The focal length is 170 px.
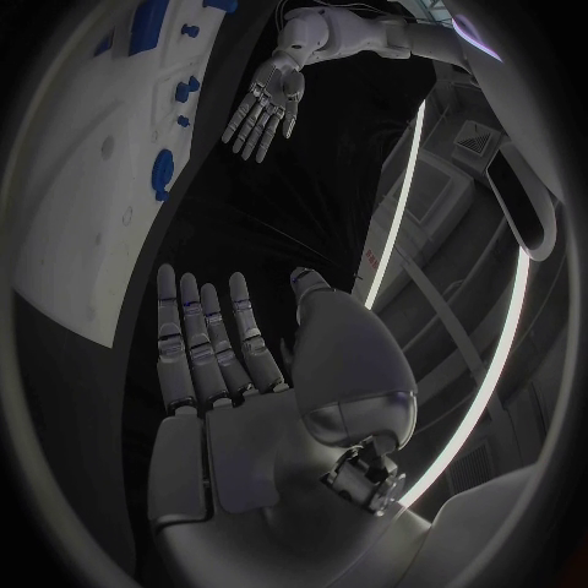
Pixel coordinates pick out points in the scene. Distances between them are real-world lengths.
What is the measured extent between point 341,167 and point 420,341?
2662mm

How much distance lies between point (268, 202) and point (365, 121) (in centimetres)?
84.0

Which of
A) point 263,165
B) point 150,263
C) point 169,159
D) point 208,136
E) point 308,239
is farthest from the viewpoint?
point 308,239

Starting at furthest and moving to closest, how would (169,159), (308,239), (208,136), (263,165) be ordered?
(308,239)
(263,165)
(208,136)
(169,159)

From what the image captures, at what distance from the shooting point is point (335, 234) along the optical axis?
1.055m

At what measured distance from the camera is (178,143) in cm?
23.6

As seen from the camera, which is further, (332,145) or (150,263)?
(332,145)

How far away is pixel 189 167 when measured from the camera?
370mm

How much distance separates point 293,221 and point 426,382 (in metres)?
2.751

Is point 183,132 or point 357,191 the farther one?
point 357,191

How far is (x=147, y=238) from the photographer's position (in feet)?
0.829

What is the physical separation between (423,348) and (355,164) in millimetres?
2615

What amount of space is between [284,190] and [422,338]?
287.2 centimetres

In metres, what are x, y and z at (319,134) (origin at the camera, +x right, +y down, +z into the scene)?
(0.154, -0.691, 0.725)

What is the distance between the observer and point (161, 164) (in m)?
0.188

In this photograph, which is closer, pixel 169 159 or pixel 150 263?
pixel 169 159

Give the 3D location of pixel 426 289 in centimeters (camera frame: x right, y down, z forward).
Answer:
(152.5, -3.9, 147.7)

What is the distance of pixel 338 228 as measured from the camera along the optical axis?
1.055 metres

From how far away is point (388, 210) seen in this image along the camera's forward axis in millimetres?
2554

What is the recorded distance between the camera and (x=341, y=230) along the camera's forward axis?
1.076 meters

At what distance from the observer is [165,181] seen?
227 mm

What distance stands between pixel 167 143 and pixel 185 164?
0.160 metres

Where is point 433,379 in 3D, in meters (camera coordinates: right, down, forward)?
(2.168, 1.038, 1.829)
